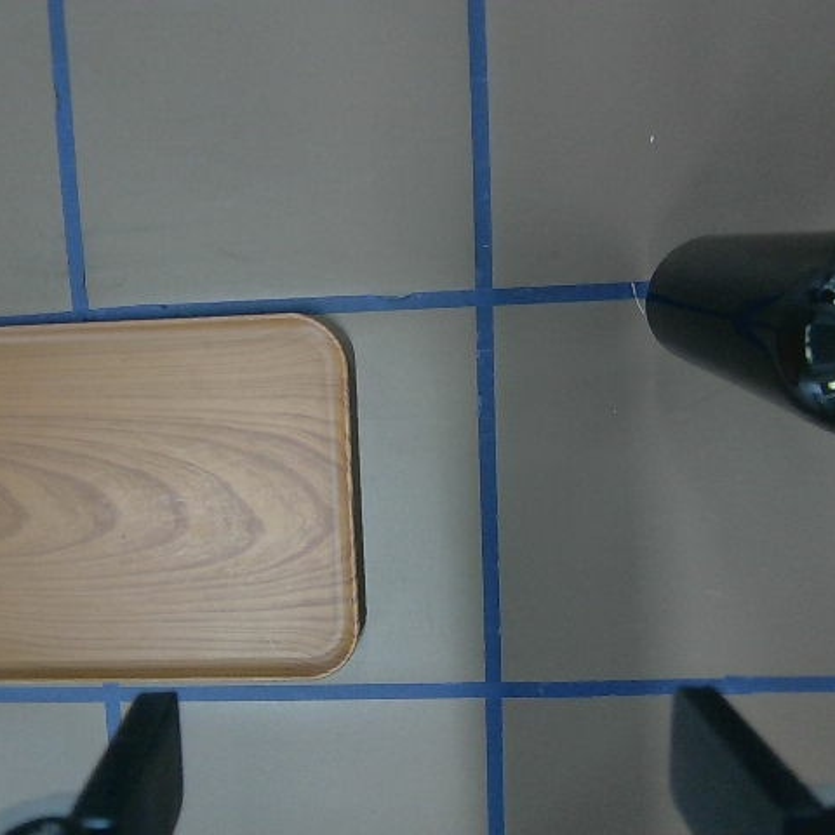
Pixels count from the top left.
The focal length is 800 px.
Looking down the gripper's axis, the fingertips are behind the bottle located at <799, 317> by 12.9 cm.
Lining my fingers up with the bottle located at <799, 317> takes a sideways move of 14.2 cm right.
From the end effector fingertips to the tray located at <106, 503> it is 38.0 cm.
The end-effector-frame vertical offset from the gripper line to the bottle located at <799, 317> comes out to 8.0 cm up.
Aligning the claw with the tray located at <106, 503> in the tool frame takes 16.9 cm left and 3.0 cm down.
